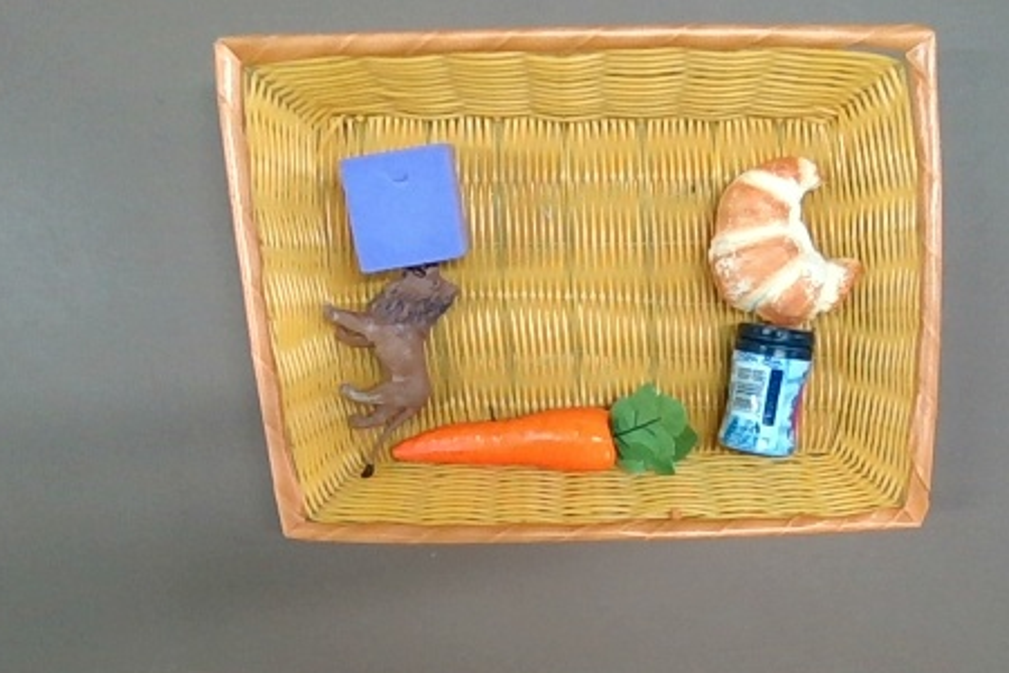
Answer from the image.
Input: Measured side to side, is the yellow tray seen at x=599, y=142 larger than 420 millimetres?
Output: No.
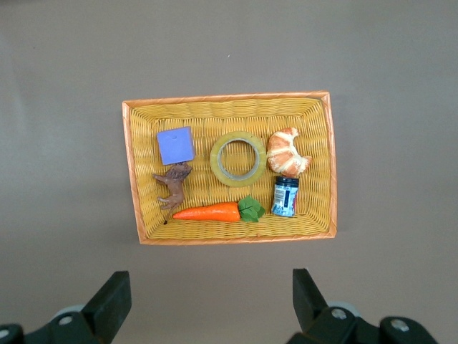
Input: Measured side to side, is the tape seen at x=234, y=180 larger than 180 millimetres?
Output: No.
